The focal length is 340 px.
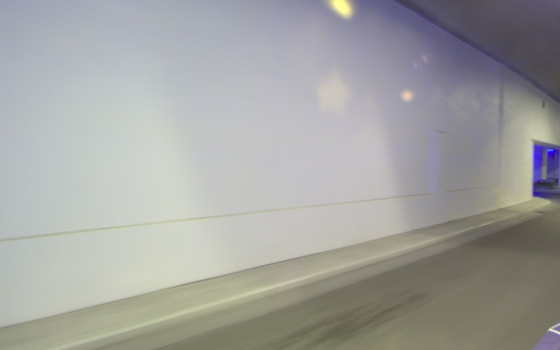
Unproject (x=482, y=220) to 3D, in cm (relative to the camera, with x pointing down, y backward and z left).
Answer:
(109, -835, -514)

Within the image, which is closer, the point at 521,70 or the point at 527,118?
the point at 521,70

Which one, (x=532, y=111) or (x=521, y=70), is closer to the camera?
(x=521, y=70)

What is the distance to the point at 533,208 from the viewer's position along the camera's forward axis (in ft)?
34.5

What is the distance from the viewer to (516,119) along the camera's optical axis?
1107 centimetres

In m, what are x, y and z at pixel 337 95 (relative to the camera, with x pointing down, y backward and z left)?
(-1.23, -5.40, -0.99)

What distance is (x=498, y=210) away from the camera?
9625mm

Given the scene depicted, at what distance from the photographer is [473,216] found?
8.61m

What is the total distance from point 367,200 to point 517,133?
8.46 meters

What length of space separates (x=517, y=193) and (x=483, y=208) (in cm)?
328

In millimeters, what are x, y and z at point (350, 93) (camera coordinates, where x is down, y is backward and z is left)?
(-1306, -5553, -1242)

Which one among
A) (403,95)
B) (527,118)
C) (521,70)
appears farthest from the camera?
(527,118)

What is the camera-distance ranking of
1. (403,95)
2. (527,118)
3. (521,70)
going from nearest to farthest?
(403,95) → (521,70) → (527,118)

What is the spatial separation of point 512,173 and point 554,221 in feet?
8.84

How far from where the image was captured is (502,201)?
1041 cm

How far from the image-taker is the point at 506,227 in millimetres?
7743

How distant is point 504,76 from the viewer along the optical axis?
10.1 metres

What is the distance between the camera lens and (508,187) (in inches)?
424

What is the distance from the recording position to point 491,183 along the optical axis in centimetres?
975

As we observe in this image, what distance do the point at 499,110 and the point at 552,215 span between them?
10.7ft

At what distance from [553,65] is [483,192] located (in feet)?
16.1

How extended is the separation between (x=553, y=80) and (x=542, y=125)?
1.99 m
